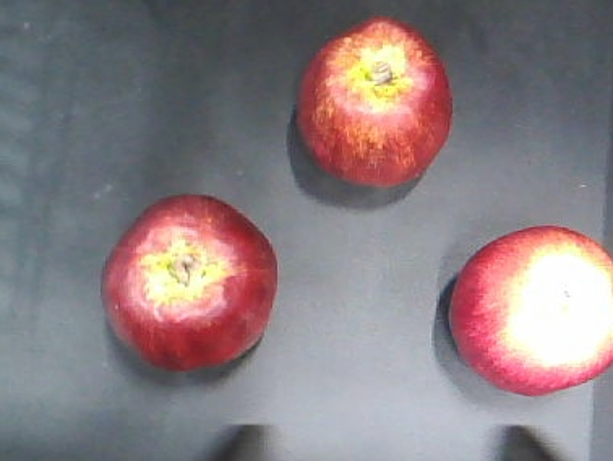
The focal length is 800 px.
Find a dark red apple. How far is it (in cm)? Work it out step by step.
Position in the image: (190, 271)
Edge pixels: (138, 353), (245, 219)
Size in pixels = sqrt((245 - 138)**2 + (353 - 219)**2) = 171 px
Physical size ~ 7.1 cm
Depth = focal length * physical size / size in pixels = 800 * 7.1 / 171 = 33.2 cm
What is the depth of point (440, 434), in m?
0.397
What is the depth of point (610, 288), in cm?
35.2
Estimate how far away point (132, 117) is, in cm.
40.1
